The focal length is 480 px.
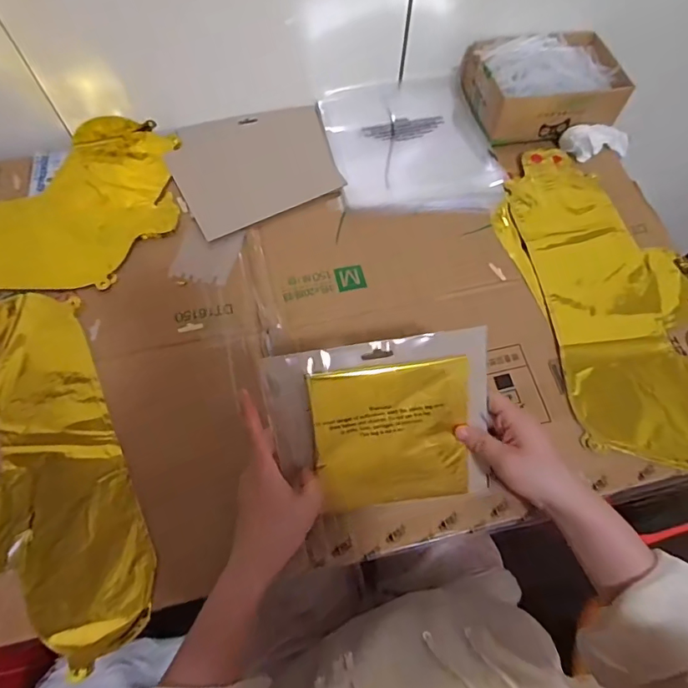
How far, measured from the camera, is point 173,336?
20.70 inches

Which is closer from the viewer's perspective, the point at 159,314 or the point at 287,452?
the point at 287,452

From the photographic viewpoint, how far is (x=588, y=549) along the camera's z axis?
0.407m

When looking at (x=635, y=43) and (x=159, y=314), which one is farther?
(x=635, y=43)

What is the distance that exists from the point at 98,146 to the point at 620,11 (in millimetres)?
1184

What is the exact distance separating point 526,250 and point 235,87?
47.2 cm

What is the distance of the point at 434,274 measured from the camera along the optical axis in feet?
1.874

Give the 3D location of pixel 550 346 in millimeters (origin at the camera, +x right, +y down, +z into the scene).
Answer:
(232, 2, 534)

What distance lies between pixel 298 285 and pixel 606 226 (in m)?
0.397

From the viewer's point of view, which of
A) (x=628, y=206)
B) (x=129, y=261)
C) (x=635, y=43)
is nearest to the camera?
(x=129, y=261)

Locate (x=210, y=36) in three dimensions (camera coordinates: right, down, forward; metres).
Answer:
(-0.177, -0.408, 0.631)

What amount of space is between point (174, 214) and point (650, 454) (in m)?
0.608

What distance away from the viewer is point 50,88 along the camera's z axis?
1.913 ft

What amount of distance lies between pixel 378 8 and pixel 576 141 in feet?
1.033

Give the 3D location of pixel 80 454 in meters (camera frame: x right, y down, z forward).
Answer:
(-0.259, 0.109, 0.467)

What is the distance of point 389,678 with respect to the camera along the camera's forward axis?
14.17 inches

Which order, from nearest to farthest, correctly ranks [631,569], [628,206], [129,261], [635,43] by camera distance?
[631,569] → [129,261] → [628,206] → [635,43]

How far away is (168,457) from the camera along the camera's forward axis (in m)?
0.468

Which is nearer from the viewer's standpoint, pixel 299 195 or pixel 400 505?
pixel 400 505

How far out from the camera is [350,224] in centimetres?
59.6

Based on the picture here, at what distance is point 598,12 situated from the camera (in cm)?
113.8

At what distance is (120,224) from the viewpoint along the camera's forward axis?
0.588m

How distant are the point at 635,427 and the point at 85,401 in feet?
1.905
